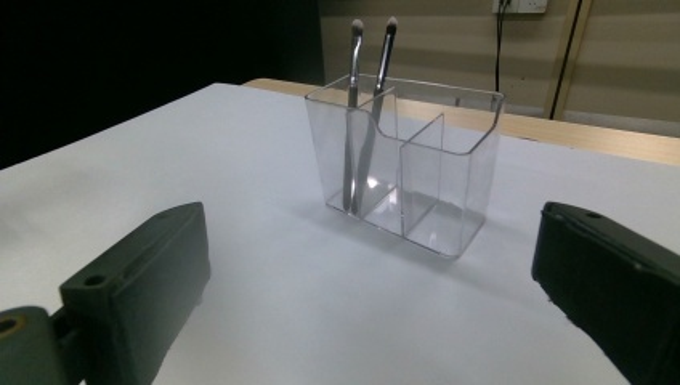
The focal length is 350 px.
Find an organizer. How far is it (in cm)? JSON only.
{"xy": [406, 148], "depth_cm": 21.5}
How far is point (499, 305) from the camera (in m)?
0.210
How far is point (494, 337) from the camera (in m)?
0.194
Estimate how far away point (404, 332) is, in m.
0.204
